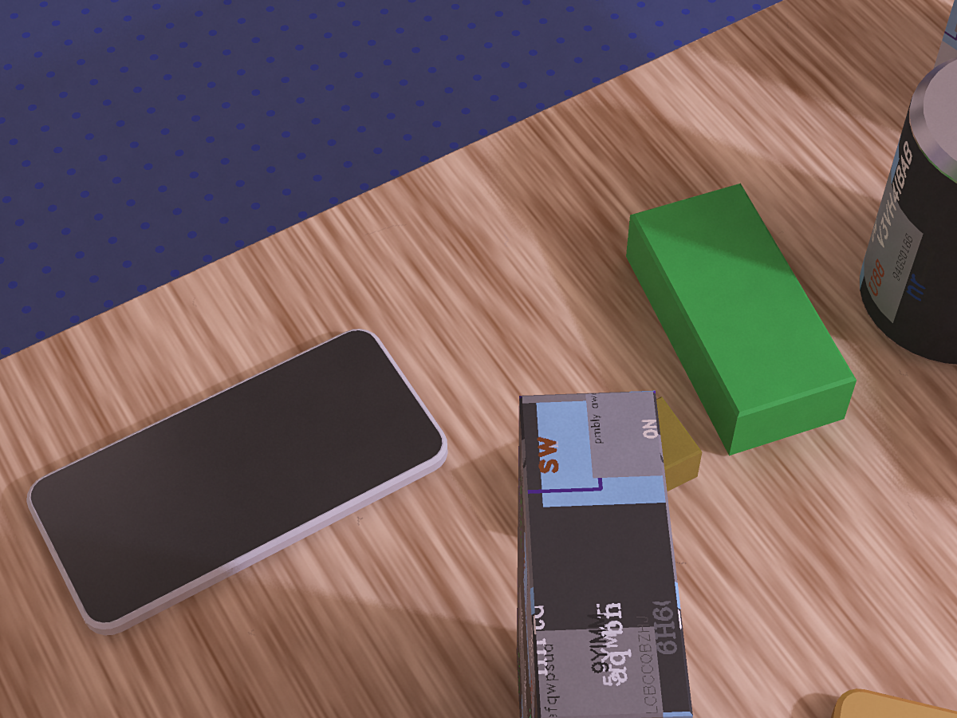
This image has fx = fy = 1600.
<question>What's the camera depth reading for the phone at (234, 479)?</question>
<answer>About 61.3 cm.</answer>
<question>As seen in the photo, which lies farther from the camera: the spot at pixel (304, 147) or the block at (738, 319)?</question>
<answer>The spot at pixel (304, 147).</answer>
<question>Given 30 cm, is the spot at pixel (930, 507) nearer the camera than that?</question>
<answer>No.</answer>
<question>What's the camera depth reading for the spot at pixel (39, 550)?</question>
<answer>About 60.7 cm.</answer>
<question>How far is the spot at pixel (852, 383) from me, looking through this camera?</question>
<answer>About 61.1 cm.</answer>
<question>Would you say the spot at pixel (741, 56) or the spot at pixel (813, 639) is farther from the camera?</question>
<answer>The spot at pixel (741, 56).</answer>
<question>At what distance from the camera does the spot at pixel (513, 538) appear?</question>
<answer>About 60.7 cm.</answer>
